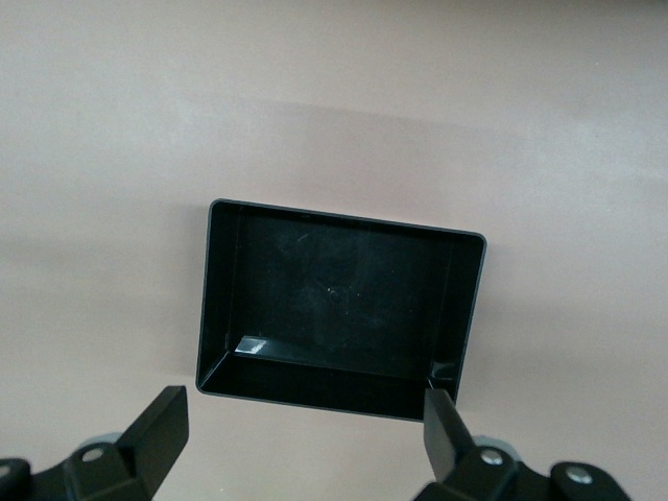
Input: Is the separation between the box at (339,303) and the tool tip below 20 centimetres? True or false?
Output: False
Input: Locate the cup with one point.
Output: I'd need a view that shows the cup, and this one doesn't.
